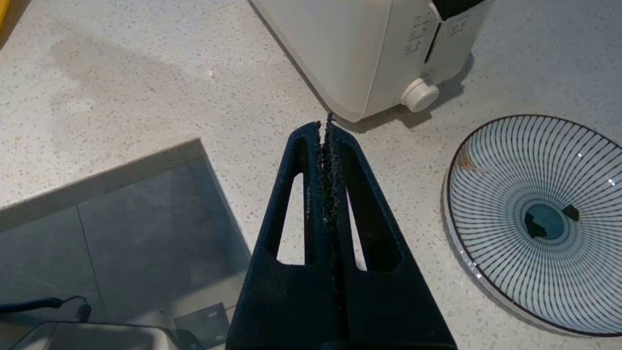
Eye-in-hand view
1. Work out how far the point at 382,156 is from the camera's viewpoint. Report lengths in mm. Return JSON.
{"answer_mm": 399}
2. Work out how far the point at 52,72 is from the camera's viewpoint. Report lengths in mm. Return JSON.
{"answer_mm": 398}
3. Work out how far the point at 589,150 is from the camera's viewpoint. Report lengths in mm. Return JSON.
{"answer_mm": 399}
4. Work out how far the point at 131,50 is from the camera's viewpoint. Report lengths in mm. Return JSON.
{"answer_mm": 420}
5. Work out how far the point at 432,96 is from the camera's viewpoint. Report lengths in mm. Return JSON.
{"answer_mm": 373}
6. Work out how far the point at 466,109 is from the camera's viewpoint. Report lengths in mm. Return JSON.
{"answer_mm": 436}
